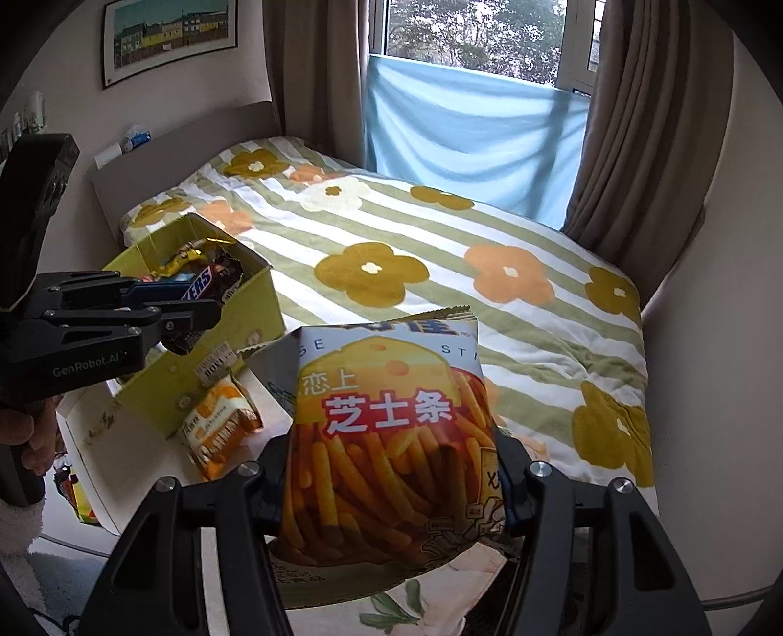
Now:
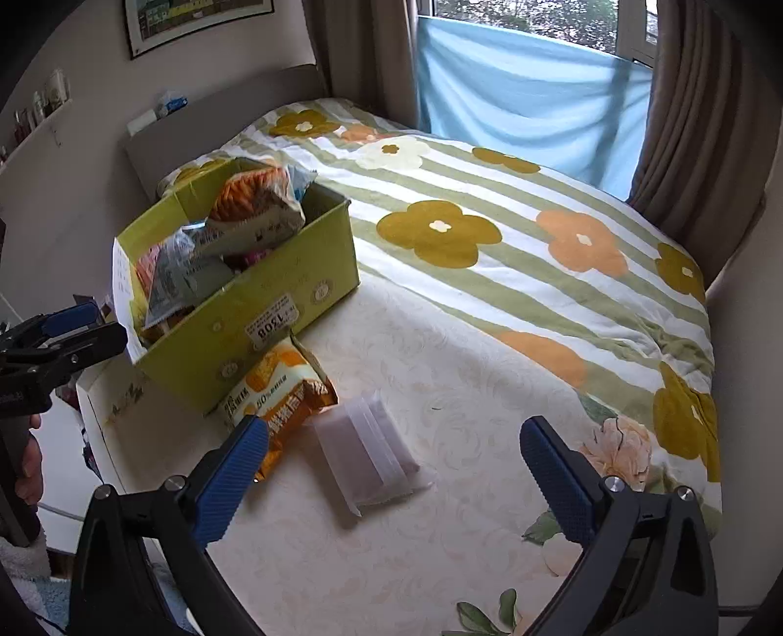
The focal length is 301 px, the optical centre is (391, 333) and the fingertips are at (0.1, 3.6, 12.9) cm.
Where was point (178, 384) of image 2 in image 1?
[145, 413]
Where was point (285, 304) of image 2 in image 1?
[224, 350]
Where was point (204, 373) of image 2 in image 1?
[165, 404]
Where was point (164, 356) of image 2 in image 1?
[134, 391]
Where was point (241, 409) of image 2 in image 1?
[193, 431]
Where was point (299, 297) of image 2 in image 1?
[235, 344]
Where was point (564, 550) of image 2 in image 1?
[470, 550]
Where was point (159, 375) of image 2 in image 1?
[131, 406]
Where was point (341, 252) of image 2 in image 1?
[267, 308]
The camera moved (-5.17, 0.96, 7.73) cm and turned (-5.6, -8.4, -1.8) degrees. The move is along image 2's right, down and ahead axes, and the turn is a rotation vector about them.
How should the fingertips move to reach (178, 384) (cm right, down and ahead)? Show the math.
Same point in image 1: (145, 413)
Lens distortion: too large to triangulate
Estimated depth ~ 22.1 cm
Right of the camera ~ -19.5 cm
Down from the camera ~ 4.6 cm
From the fingertips = (right, down, depth) - fingertips = (-19.5, 4.6, 22.1) - (0.1, 3.6, 12.9) = (-19.6, 1.0, 9.2) cm
Would closing now pinch that exact spot? no
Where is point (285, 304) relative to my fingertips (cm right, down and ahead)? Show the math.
Same point in image 1: (224, 350)
Lens distortion: too large to triangulate
Estimated depth ~ 27.5 cm
Right of the camera ~ -10.2 cm
Down from the camera ~ -2.9 cm
From the fingertips = (right, down, depth) - fingertips = (-10.2, -2.9, 27.5) - (0.1, 3.6, 12.9) = (-10.3, -6.5, 14.6) cm
Would closing now pinch that exact spot? no
